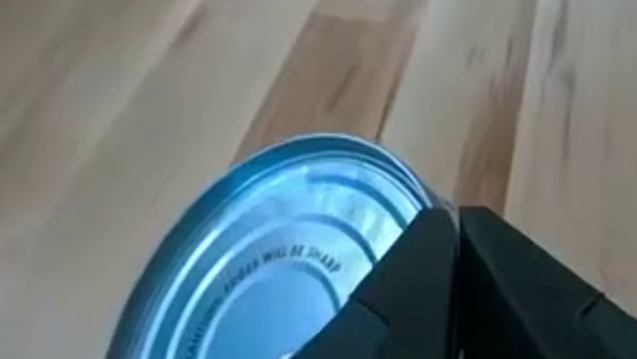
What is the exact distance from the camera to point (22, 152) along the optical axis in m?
0.24

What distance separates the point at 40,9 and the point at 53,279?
0.12 metres

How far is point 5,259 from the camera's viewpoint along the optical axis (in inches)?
8.35

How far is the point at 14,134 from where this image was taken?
24.2 cm

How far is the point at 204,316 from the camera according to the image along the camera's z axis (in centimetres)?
13.6

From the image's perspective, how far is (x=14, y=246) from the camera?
0.21m

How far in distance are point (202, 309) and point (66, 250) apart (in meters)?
0.09

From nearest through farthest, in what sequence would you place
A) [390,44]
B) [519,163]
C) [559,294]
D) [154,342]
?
[559,294]
[154,342]
[519,163]
[390,44]

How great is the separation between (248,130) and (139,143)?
1.39 inches

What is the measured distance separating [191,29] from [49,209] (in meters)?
0.09

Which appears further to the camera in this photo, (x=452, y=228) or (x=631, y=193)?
(x=631, y=193)

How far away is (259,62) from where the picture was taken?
26.3cm

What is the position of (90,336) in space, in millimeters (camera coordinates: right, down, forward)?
(-59, 40, 196)

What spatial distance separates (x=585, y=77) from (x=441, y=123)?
0.206 ft

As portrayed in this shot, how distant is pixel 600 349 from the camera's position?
63 millimetres

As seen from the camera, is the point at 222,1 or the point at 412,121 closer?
the point at 412,121

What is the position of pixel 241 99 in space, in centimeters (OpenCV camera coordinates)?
(-2.6, -2.8, 25.1)

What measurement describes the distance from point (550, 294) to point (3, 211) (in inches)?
7.46

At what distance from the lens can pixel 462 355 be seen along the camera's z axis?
0.301ft

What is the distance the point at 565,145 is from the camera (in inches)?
9.23

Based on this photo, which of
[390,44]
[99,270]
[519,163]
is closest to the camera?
[99,270]

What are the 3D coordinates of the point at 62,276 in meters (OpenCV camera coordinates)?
(-0.070, 0.026, 0.208)

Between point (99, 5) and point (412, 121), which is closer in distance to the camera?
point (412, 121)
